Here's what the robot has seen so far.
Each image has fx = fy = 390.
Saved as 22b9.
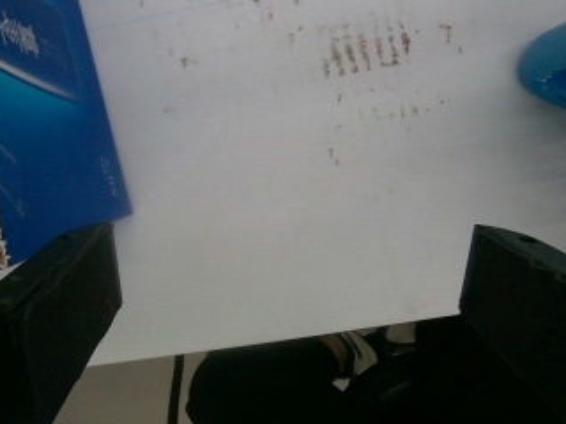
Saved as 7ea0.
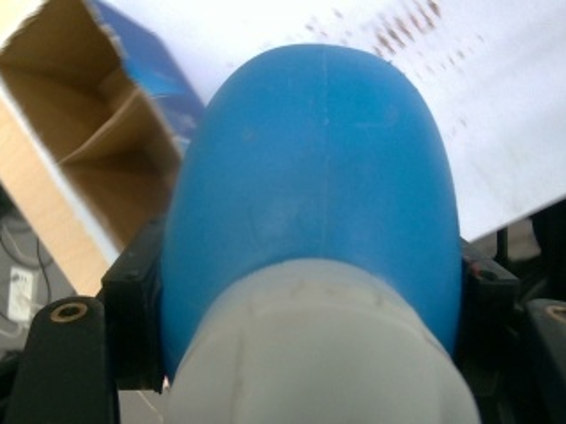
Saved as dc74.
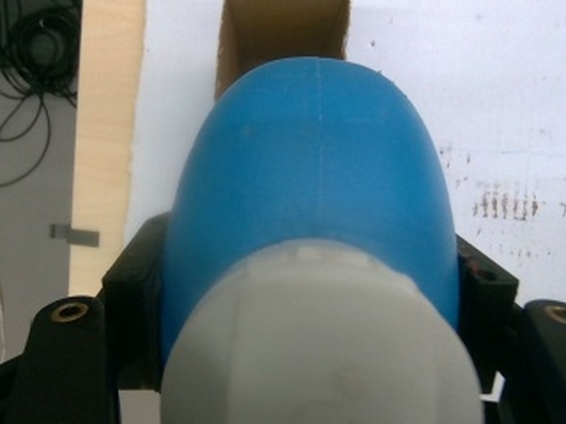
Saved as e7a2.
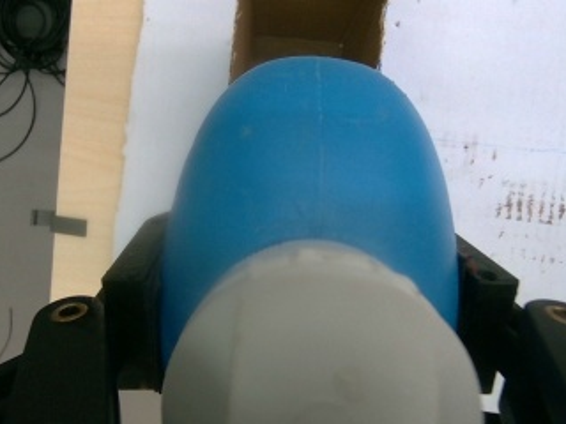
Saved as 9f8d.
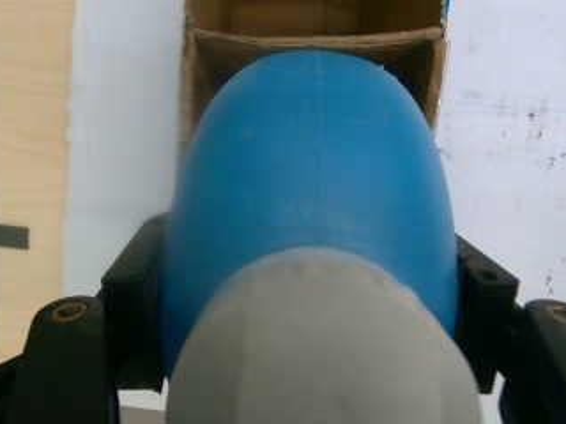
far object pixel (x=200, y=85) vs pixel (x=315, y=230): Pixel (x=200, y=85)
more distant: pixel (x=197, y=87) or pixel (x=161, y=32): Pixel (x=161, y=32)
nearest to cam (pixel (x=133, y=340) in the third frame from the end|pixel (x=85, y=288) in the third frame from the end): Pixel (x=133, y=340) in the third frame from the end
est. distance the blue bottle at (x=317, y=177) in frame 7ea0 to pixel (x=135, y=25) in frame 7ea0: 0.37m
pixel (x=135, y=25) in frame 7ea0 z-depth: 0.36m
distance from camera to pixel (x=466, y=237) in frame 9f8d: 0.33m
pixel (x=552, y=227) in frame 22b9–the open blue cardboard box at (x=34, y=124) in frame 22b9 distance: 0.40m
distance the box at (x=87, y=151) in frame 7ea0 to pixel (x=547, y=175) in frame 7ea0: 0.46m
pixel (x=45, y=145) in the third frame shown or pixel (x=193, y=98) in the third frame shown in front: Pixel (x=193, y=98) in the third frame shown
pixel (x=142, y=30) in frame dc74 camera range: 0.47m
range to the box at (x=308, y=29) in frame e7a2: 0.38m
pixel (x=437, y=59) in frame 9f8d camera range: 0.15m
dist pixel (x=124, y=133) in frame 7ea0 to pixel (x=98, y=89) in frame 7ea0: 0.14m
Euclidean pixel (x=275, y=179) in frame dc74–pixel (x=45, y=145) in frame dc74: 1.30m
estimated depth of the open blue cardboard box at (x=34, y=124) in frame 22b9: 0.21m
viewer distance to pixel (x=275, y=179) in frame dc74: 0.07m
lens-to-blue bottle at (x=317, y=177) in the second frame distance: 0.07m
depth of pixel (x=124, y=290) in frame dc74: 0.07m
